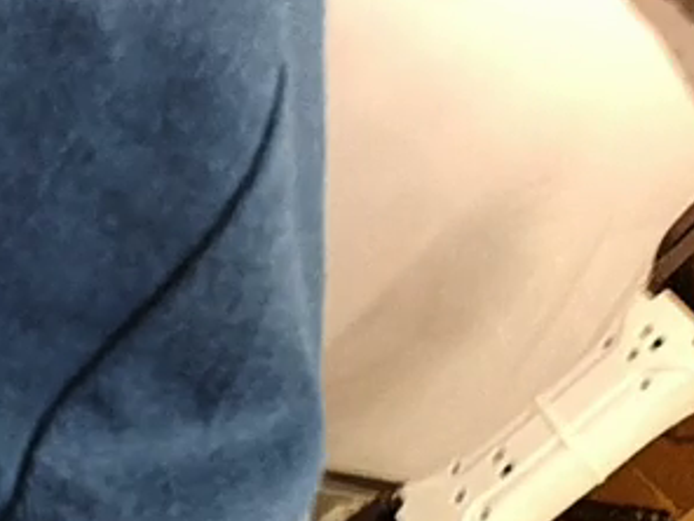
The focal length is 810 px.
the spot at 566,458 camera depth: 406 mm
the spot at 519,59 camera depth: 536 mm
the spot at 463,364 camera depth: 657 mm
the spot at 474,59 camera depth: 530 mm
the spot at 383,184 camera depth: 561 mm
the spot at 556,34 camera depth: 532 mm
